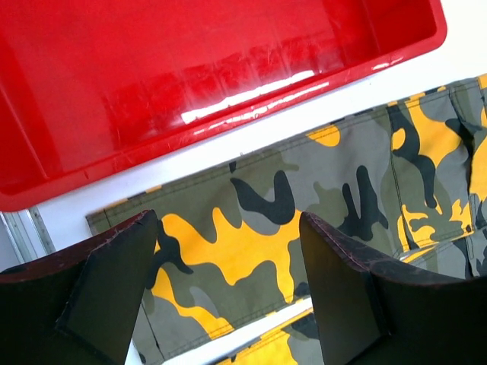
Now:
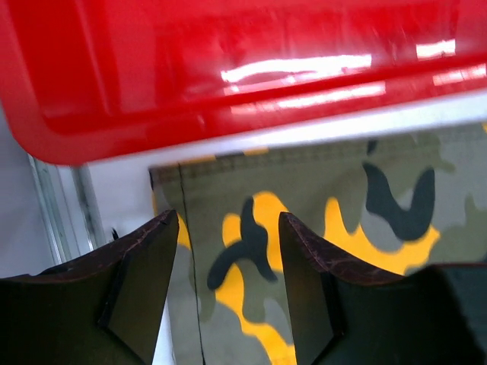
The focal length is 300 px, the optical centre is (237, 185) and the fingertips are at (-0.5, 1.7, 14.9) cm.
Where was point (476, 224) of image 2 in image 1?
[328, 199]
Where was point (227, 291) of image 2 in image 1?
[159, 288]
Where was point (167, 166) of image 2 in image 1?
[97, 212]
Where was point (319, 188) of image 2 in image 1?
[205, 203]
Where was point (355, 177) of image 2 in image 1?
[227, 190]
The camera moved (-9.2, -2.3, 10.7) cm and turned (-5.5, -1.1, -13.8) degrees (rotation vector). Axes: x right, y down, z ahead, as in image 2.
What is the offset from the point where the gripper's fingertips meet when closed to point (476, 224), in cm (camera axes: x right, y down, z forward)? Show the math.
Same point in image 1: (328, 199)
Lens distortion: small
Corrected for the turn = (328, 199) rotated by (5.5, 1.1, 13.8) degrees = (331, 193)
Shift in x = 331 - 476 = -145 px
Pixels from centre = 331 - 237 = 94 px
Depth = (focal length × move right - pixels from centre × move ahead) / shift = (300 × (-9.2) - 94 × 10.7) / (-145) = (-2760 - 1005.8) / (-145) = -3765.8 / (-145) = 26.0 cm
Right of the camera ≈ 21.0 cm
Down from the camera ≈ 3.5 cm
Offset = (right, down, depth) - fingertips = (21.0, 3.5, 26.0) - (-0.5, 1.7, 14.9) = (21.5, 1.8, 11.1) cm
Between the fingers? no
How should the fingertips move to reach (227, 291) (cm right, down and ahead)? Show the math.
Same point in image 1: (159, 288)
Lens distortion: small
Corrected for the turn = (159, 288) rotated by (5.5, 1.1, 13.8) degrees = (149, 237)
Shift in x = 149 - 227 = -78 px
Pixels from centre = 149 - 237 = -88 px
Depth = (focal length × move right - pixels from centre × move ahead) / shift = (300 × (-9.2) - (-88) × 10.7) / (-78) = (-2760 - (-941.6)) / (-78) = -1818.4 / (-78) = 23.3 cm
Right of the camera = (x - centre x) × depth / focal length = (227 - 237) × 23.3 / 300 = -0.8 cm
Down from the camera = (y - centre y) × depth / focal length = (291 - 185) × 23.3 / 300 = 8.2 cm
Offset = (right, down, depth) - fingertips = (-0.8, 8.2, 23.3) - (-0.5, 1.7, 14.9) = (-0.3, 6.5, 8.4) cm
Between the fingers? no
